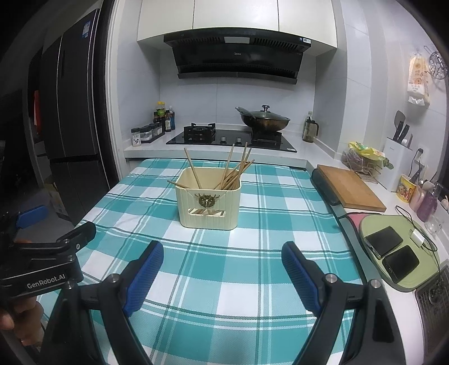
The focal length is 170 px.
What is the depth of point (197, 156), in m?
0.864
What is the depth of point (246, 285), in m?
0.322
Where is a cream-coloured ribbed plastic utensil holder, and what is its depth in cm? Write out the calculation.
Pixel: (220, 205)
Edge pixels: (176, 195), (239, 200)
Span in pixels = sqrt((239 - 176)**2 + (200 - 195)**2) = 63 px
Physical span ~ 15.5 cm
Depth = focal length * physical span / span in pixels = 170 * 15.5 / 63 = 41.8 cm
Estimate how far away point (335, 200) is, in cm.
49.0
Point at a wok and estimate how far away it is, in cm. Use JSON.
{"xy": [264, 119], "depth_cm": 89.2}
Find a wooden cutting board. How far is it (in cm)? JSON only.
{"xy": [354, 194], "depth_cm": 47.7}
